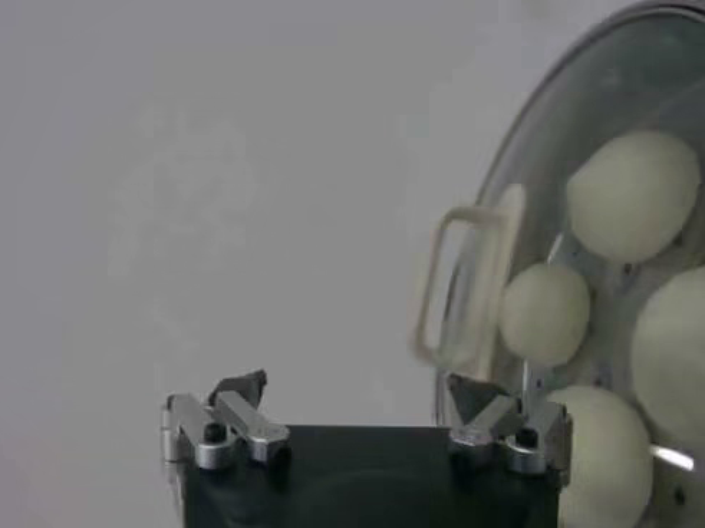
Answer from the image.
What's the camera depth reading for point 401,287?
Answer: I'd say 61.1 centimeters.
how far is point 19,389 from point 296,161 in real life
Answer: About 46.9 centimeters apart.
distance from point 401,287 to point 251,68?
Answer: They're about 33.1 centimeters apart.
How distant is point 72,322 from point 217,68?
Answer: Estimated: 37.4 centimeters.
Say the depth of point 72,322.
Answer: 59.9 centimeters from the camera.
